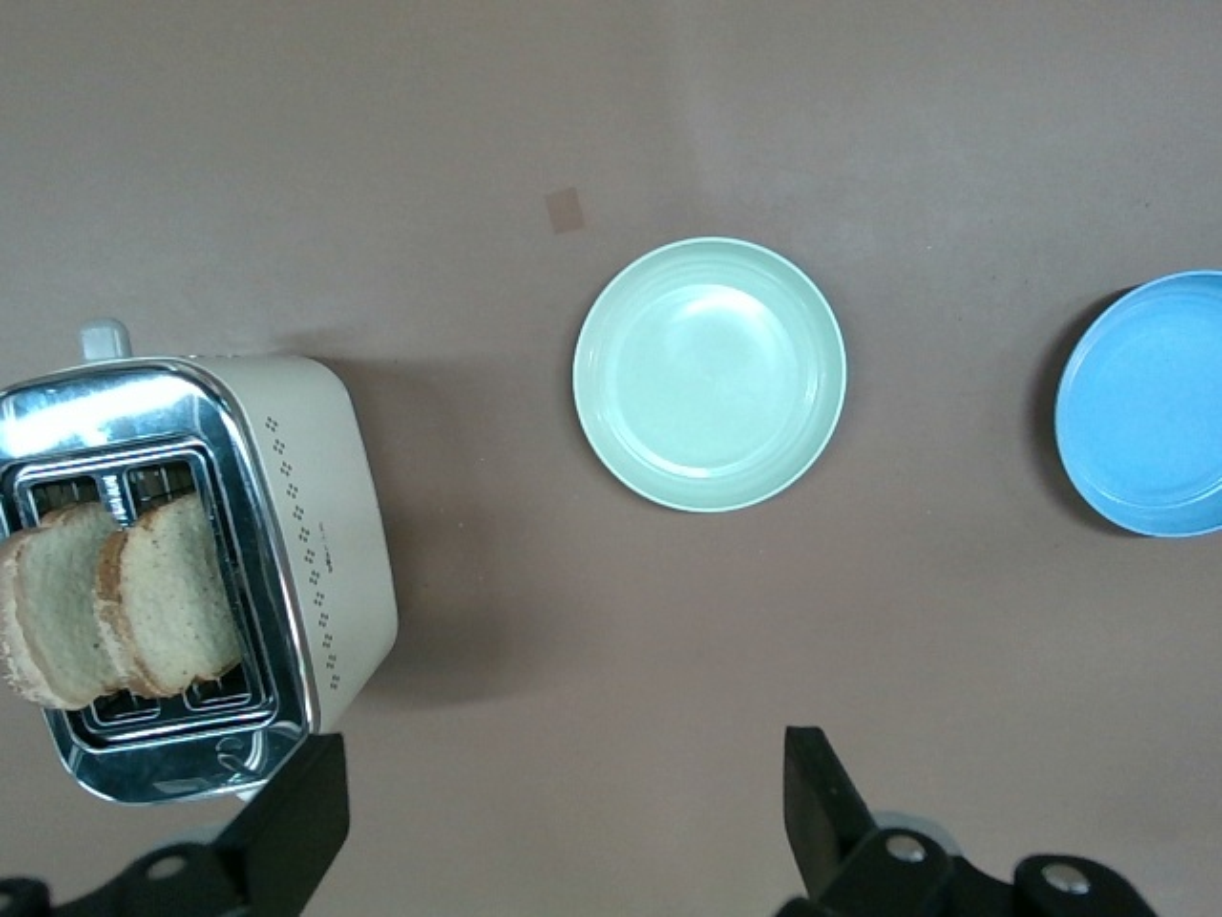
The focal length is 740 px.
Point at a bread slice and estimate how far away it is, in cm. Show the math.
Pixel: (58, 660)
Edges: (55, 512), (62, 706)
Size in pixels = sqrt((62 - 55)^2 + (706 - 512)^2) = 194 px
Actual size ≈ 10.0 cm
Distance from the camera = focal length * actual size / size in pixels = 740 * 10.0 / 194 = 38.1 cm
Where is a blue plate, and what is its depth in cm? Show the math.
Pixel: (1138, 400)
Edges: (1138, 289), (1138, 532)
Size in pixels = 532 - 289 = 243 px
Actual size ≈ 18.2 cm
Distance from the camera = focal length * actual size / size in pixels = 740 * 18.2 / 243 = 55.4 cm
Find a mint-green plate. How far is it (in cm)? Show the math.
Pixel: (711, 373)
Edges: (709, 239), (709, 511)
Size in pixels = 511 - 239 = 272 px
Actual size ≈ 19.9 cm
Distance from the camera = focal length * actual size / size in pixels = 740 * 19.9 / 272 = 54.1 cm
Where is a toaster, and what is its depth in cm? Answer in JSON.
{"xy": [125, 430], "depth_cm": 38.4}
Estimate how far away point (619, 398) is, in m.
0.555
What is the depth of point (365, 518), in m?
0.524
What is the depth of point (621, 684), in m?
0.601
